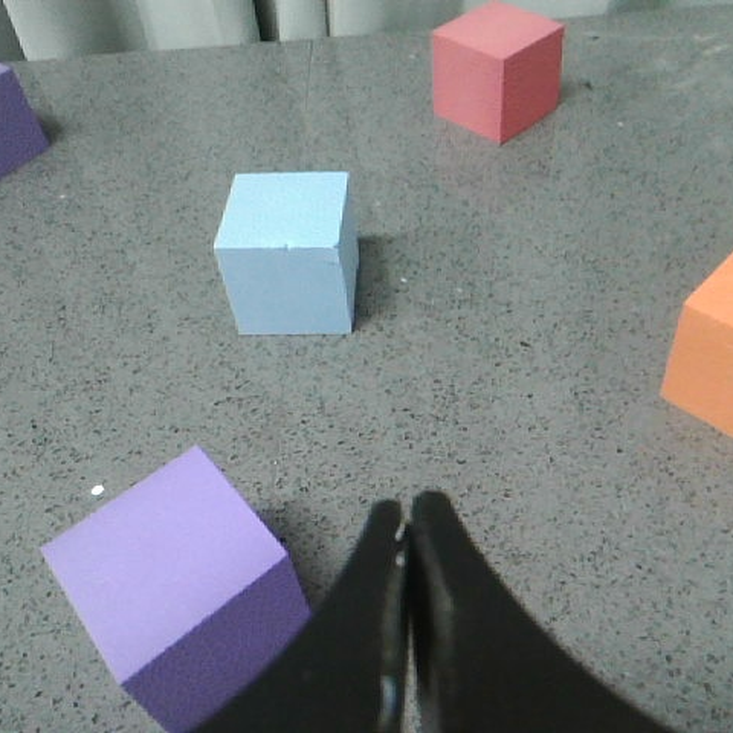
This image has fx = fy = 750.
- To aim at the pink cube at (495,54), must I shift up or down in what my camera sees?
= up
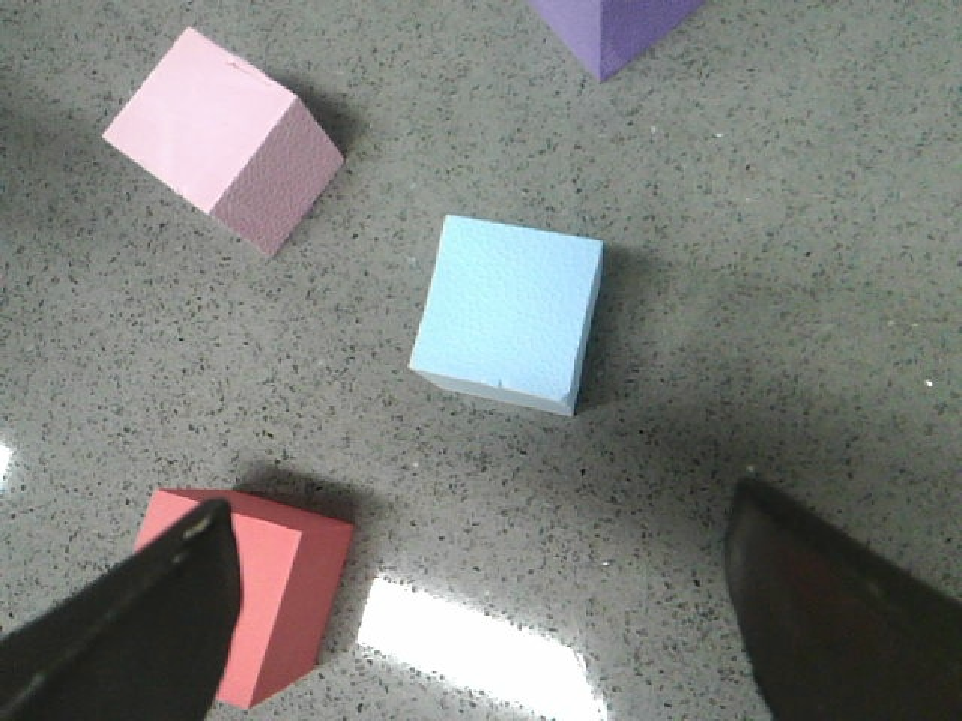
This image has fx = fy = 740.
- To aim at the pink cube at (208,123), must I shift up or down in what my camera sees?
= up
